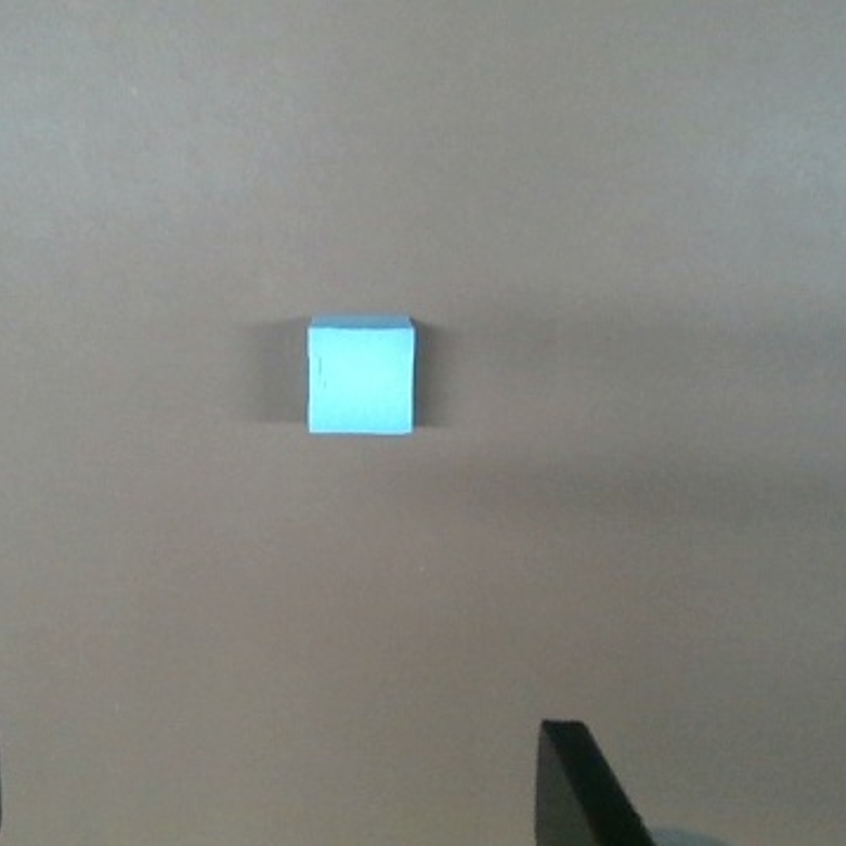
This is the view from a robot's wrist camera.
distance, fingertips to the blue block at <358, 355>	37.2 cm.
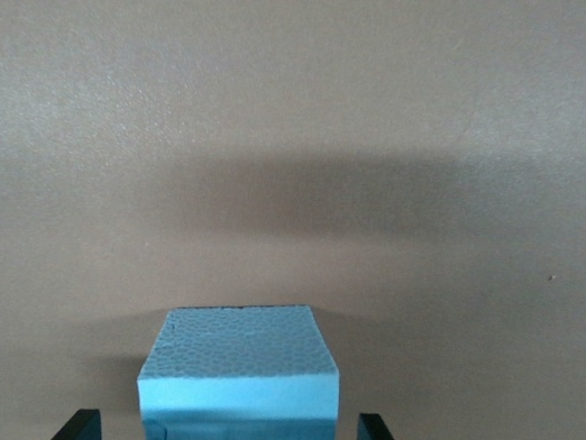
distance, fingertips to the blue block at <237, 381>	5.6 cm.
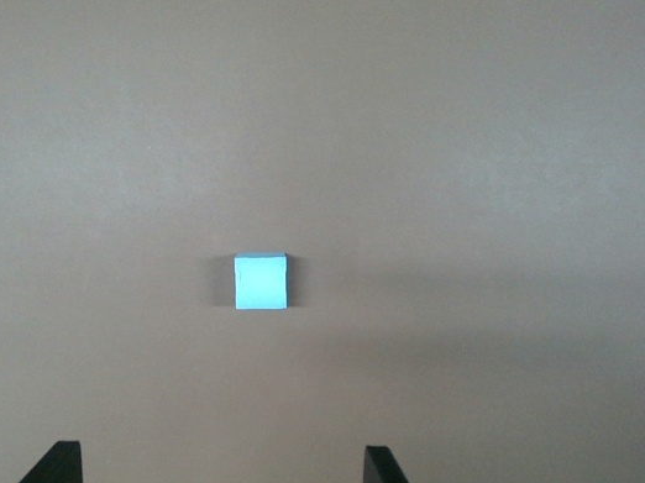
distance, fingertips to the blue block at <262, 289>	40.2 cm.
